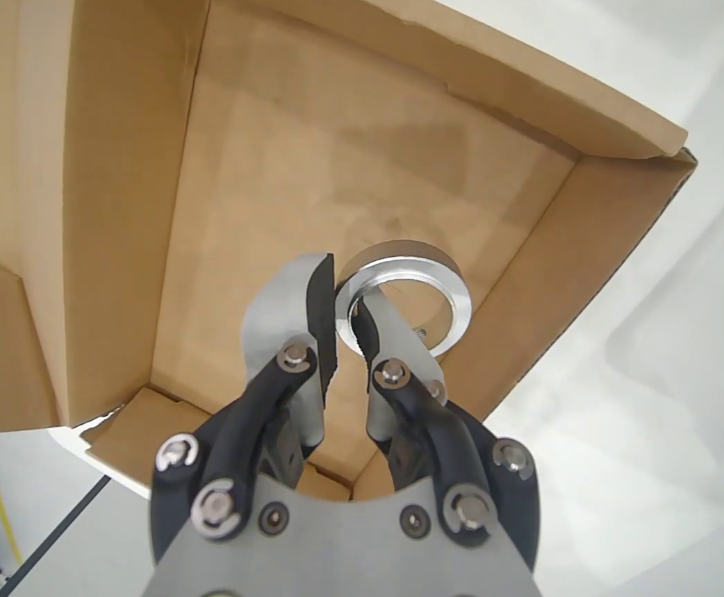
the camera and the surface at (261,0) less than 4 in apart?
1) Yes
2) No
2
Does the surface at (661,352) sit beyond the 11 in mark from the camera?
1) Yes
2) No
2
What's the straight distance from the surface at (320,70) over to the surface at (222,290)?
1) 12.4 in
2) 6.0 in
2
What's nearer the camera in this picture, the surface at (320,70) or the surface at (308,245)?
1) the surface at (320,70)
2) the surface at (308,245)
1
What's the camera depth reading for the surface at (64,544)?
1) 10.0 in
2) 33.8 in
3) 61.9 in
4) 18.4 in
4
